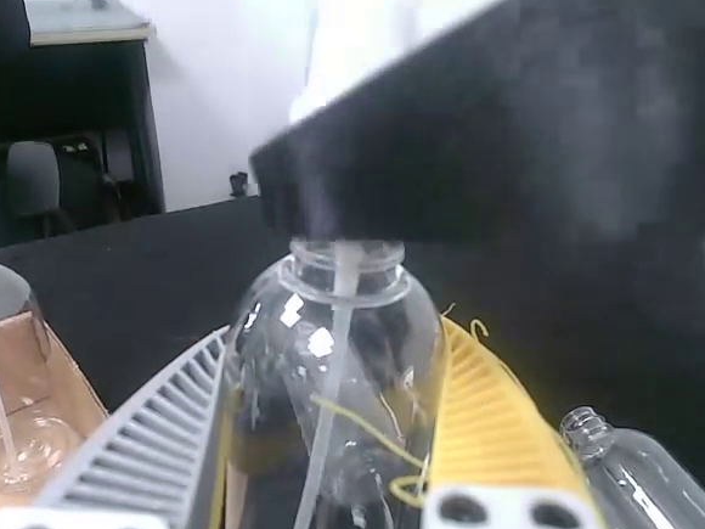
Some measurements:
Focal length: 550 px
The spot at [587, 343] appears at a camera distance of 0.381 metres.
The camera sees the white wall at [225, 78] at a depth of 1.459 metres.
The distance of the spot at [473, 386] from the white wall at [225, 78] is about 1.495 metres.
